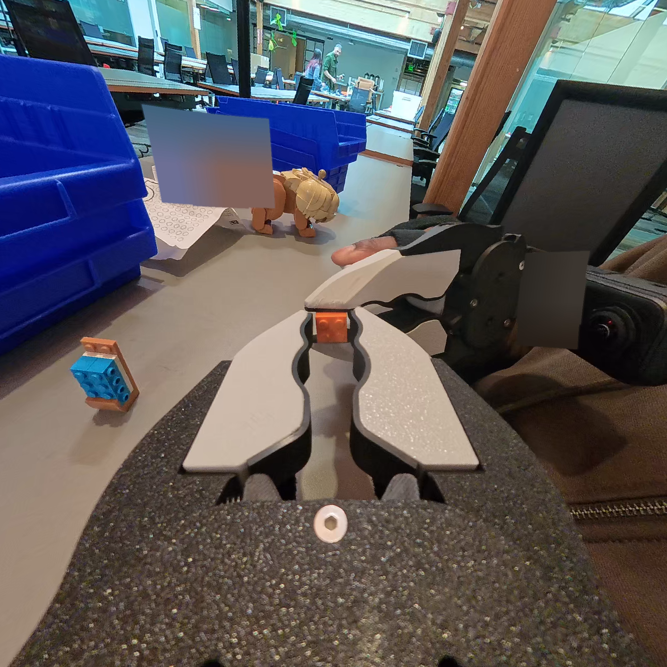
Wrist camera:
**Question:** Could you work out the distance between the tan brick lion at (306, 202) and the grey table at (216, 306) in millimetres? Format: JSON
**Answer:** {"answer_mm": 194}

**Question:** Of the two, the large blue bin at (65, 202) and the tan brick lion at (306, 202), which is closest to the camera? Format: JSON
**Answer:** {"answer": "large blue bin"}

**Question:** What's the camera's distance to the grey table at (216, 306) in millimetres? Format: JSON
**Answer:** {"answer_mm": 262}

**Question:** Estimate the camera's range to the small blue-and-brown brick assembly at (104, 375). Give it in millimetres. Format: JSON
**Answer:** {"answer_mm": 149}

